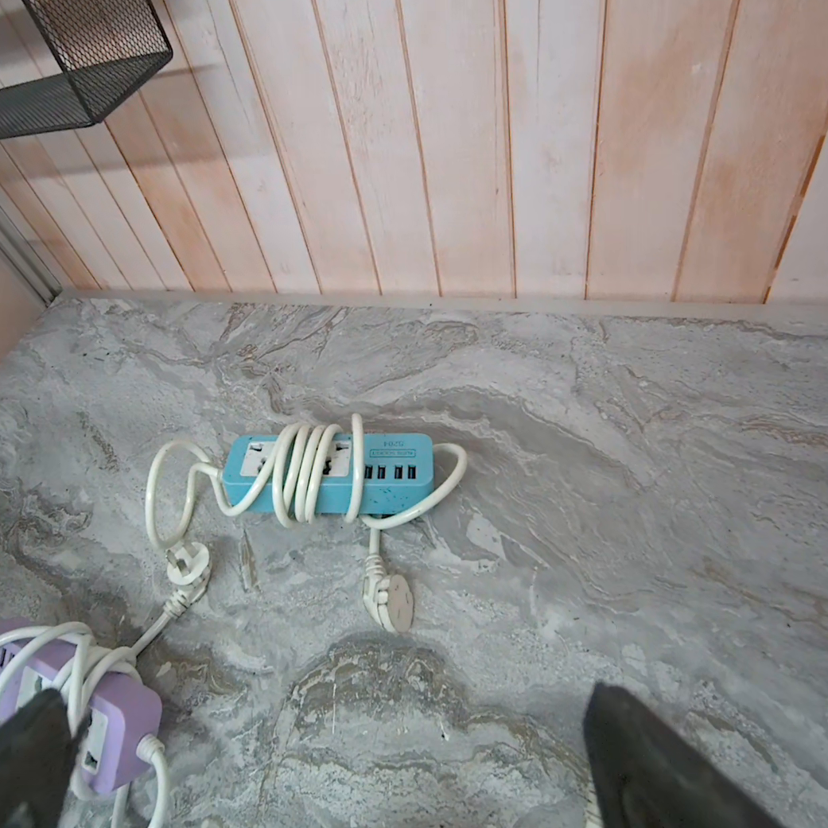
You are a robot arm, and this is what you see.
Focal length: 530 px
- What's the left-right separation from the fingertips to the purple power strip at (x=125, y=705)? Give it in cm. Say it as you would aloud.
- left by fourteen centimetres
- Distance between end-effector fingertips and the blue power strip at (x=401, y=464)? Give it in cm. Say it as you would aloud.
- thirty-one centimetres
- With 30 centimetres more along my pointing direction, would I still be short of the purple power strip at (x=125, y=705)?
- no
